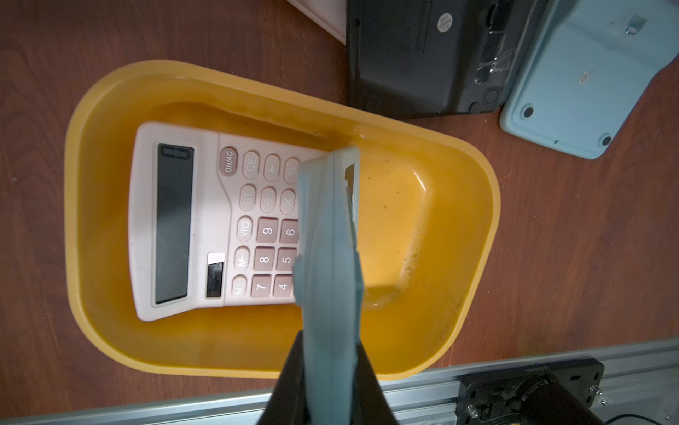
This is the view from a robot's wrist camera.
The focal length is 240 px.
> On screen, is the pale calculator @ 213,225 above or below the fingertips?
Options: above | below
above
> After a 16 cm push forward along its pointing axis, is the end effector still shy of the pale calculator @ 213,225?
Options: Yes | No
No
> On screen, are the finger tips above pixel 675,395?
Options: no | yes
yes
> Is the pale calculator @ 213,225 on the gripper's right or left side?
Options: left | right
left
